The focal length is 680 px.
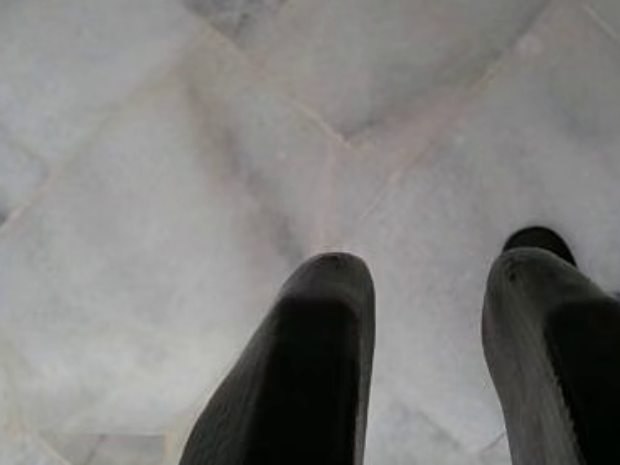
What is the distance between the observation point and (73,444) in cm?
77.6

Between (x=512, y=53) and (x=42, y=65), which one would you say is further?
(x=42, y=65)

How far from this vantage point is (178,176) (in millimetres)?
732

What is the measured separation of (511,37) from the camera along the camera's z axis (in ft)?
2.08

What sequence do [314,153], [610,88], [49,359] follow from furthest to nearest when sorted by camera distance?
[49,359]
[314,153]
[610,88]

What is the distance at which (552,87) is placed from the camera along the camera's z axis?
2.055 ft

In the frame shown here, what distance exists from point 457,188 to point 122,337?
1.298 feet

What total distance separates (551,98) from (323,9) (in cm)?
24.5

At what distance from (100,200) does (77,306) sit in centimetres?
12.0

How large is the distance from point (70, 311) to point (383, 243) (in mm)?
358

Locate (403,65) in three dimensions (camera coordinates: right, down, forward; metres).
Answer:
(0.093, -0.166, 0.663)

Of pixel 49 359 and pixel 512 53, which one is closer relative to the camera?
pixel 512 53

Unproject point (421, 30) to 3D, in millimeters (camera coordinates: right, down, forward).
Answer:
(110, -200, 658)

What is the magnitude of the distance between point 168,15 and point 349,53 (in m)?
0.20

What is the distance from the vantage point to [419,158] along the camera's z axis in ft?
2.17

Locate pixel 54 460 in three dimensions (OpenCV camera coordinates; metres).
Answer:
(-0.283, 0.255, 0.783)

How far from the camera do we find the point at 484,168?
2.115ft

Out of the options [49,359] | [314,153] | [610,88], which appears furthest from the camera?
[49,359]

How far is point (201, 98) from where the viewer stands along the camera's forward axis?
0.72 metres

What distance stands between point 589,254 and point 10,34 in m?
0.67

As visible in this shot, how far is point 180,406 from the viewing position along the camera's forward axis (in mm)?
741

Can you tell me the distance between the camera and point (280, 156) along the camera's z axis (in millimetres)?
700

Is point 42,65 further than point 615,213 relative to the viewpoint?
Yes
